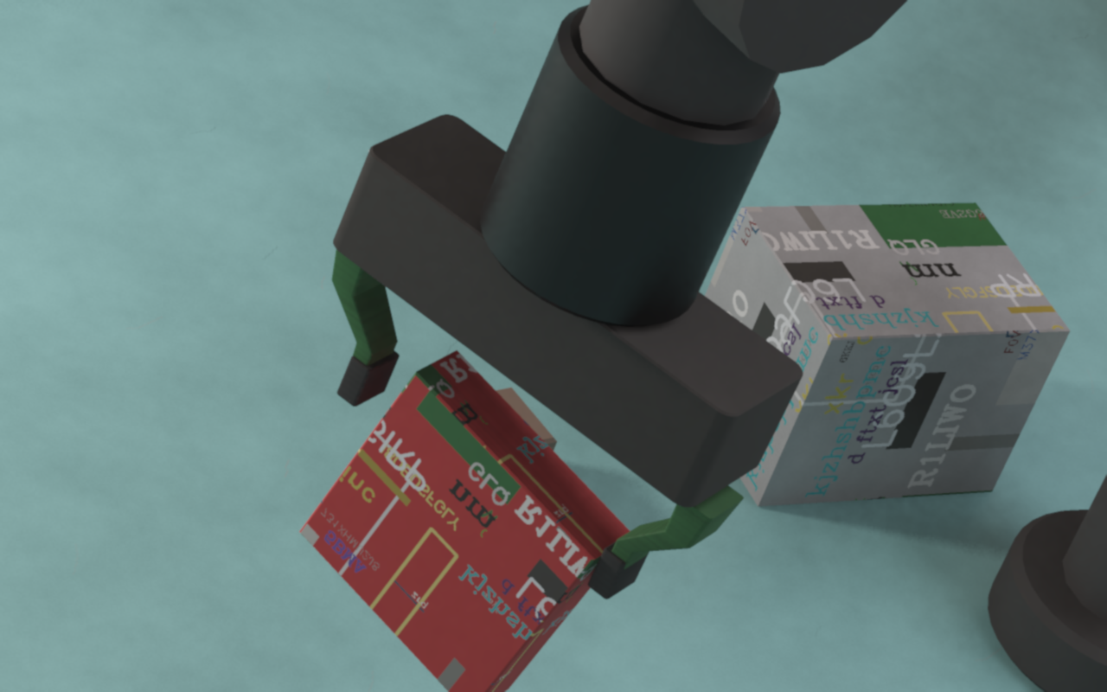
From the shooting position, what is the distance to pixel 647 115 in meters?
1.227

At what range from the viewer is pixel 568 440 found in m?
1.747

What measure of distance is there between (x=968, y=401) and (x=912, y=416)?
0.089 feet

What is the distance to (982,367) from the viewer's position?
1748 millimetres

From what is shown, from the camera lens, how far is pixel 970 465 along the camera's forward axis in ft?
5.879

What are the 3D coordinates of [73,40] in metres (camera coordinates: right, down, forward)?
(-0.223, -0.142, 1.870)

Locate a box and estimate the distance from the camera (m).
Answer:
(889, 346), 1.713 m

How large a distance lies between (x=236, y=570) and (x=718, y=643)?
8.12 inches

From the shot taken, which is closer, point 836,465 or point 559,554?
point 559,554

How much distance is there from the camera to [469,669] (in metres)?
1.362

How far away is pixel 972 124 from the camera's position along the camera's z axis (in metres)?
2.057

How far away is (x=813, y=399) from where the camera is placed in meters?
1.716

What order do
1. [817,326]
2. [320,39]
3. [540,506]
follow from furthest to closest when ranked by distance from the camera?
[320,39]
[817,326]
[540,506]

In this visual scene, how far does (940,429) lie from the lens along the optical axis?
176.6 cm

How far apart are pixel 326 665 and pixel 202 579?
0.063 metres

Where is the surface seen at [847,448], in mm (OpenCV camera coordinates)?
(128, 45, 1748)

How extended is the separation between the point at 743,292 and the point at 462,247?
0.475 m
